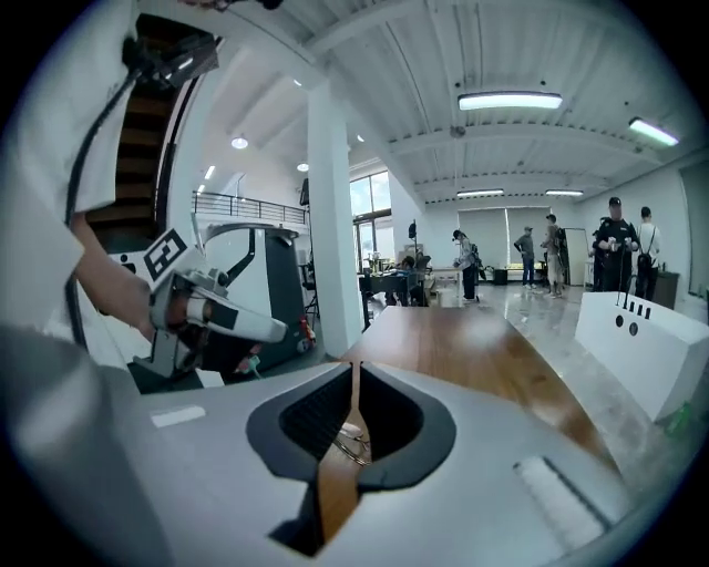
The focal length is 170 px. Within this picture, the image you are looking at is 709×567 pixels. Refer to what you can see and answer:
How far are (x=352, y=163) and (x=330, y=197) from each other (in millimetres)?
6136

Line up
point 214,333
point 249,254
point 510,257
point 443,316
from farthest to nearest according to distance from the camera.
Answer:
point 510,257, point 249,254, point 443,316, point 214,333

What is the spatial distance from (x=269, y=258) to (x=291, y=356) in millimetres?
769

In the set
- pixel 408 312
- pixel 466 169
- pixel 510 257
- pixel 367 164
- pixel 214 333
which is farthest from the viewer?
pixel 367 164

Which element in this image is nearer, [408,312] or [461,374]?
[461,374]

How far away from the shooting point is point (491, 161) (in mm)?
2350

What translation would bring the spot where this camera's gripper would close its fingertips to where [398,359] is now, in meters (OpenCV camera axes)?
(0.129, 0.180, 0.354)

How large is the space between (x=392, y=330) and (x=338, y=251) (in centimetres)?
62.8

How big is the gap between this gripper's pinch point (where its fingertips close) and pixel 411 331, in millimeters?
591

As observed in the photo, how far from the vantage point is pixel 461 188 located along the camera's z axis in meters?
3.622

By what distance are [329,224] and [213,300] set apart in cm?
102.9

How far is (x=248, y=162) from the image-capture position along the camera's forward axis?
192.64 inches

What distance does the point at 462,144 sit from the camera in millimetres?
2055

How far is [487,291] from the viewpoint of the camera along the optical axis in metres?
3.680

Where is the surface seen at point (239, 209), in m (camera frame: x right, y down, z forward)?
(-4.416, -2.678, 5.289)

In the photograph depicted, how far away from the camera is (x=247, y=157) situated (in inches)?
183.95

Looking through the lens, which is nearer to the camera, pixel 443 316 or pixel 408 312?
pixel 443 316

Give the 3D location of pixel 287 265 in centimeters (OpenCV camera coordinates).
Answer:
(-53.5, -12.0, 123.1)

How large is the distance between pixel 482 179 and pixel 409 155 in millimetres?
2027

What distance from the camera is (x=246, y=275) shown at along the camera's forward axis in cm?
98.1

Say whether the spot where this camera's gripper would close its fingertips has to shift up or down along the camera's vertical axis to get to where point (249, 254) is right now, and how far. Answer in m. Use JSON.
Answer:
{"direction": "up", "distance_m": 0.231}

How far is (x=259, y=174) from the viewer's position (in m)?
5.413

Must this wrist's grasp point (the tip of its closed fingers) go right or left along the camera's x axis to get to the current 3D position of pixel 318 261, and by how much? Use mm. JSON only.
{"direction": "left", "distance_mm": 267}

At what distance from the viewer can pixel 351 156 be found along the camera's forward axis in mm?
5523

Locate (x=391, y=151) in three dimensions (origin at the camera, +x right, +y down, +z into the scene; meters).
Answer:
(0.558, -2.087, 2.272)

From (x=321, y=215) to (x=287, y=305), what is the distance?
2.321ft

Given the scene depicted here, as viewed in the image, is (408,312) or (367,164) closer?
(408,312)
